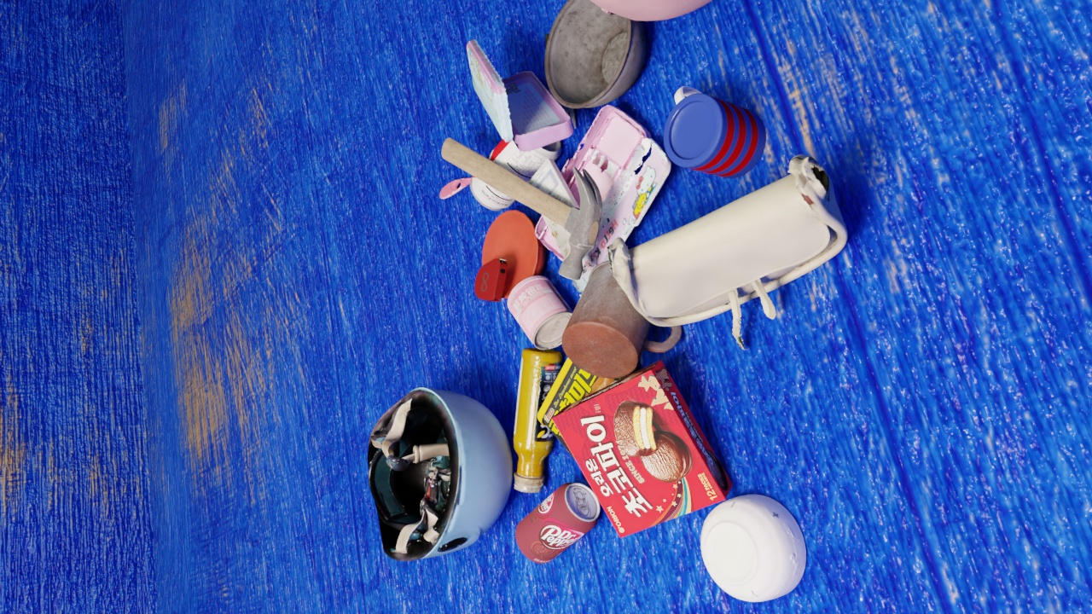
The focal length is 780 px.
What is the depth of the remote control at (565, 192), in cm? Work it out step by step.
Edges: (550, 160), (560, 259)
True span parallel to the image plane: about 12.1 cm
Apparent span = sqrt((560 - 550)^2 + (259 - 160)^2) = 100 px
Distance from the camera = focal length * true span / apparent span = 780 * 12.1 / 100 = 94.4 cm
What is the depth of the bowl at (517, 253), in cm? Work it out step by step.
Edges: (502, 213), (538, 275)
True span parallel to the image plane: about 9.9 cm
Apparent span = sqrt((538 - 502)^2 + (275 - 213)^2) = 72 px
Distance from the camera = focal length * true span / apparent span = 780 * 9.9 / 72 = 107.2 cm
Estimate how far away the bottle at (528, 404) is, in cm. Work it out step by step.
Edges: (541, 350), (529, 492)
True span parallel to the image plane: about 18.8 cm
Apparent span = sqrt((541 - 529)^2 + (492 - 350)^2) = 143 px
Distance from the camera = focal length * true span / apparent span = 780 * 18.8 / 143 = 102.5 cm
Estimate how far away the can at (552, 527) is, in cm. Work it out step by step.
Edges: (522, 553), (593, 492)
True span parallel to the image plane: about 11.8 cm
Apparent span = sqrt((593 - 522)^2 + (553 - 492)^2) = 94 px
Distance from the camera = focal length * true span / apparent span = 780 * 11.8 / 94 = 97.9 cm
